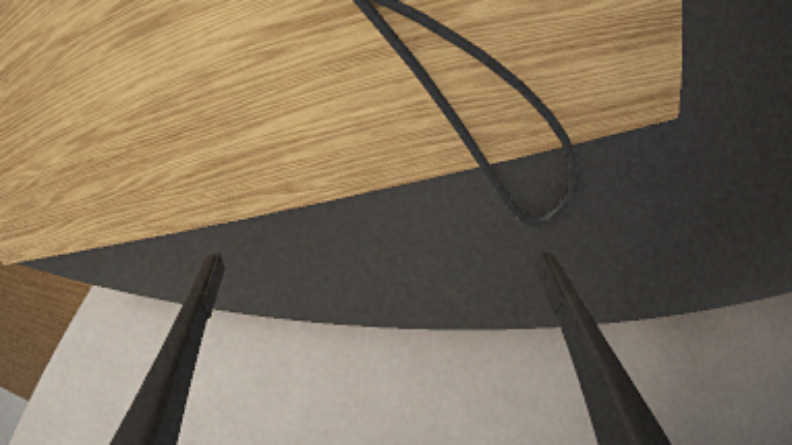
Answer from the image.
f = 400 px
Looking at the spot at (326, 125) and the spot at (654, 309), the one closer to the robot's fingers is the spot at (326, 125).
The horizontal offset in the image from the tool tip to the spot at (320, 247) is 31 millimetres left.
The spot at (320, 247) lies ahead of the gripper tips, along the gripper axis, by 121 millimetres.
